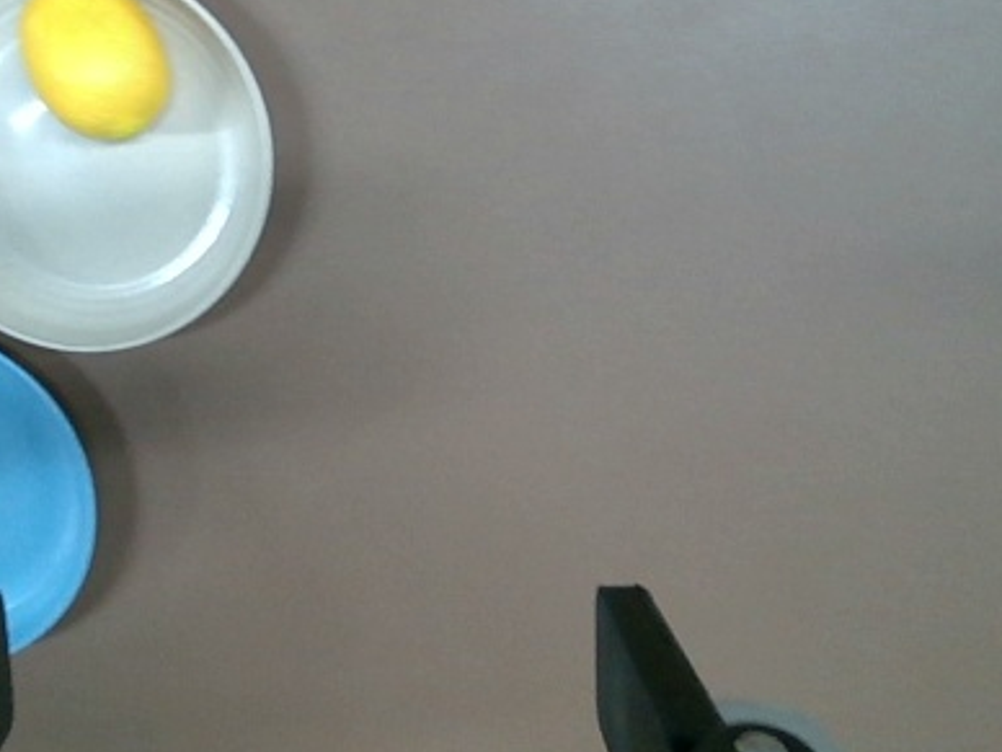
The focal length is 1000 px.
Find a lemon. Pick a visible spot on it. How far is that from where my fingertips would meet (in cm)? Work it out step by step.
Where the fingertips would meet: pixel (304, 603), depth ≈ 16.4 cm
Lemon: pixel (91, 47), depth ≈ 44.6 cm
Ahead = object depth − fingertip depth = 44.6 − 16.4 = 28.2 cm
Right of the fingertips ≈ -11.4 cm
Down from the fingertips ≈ -14.5 cm
Total distance = √(ahead² + right² + down²) = √(28.2² + (-11.4)² + (-14.5)²) = 33.7 cm
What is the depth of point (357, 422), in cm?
52.6
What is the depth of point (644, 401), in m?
0.511
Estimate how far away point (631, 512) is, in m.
0.520
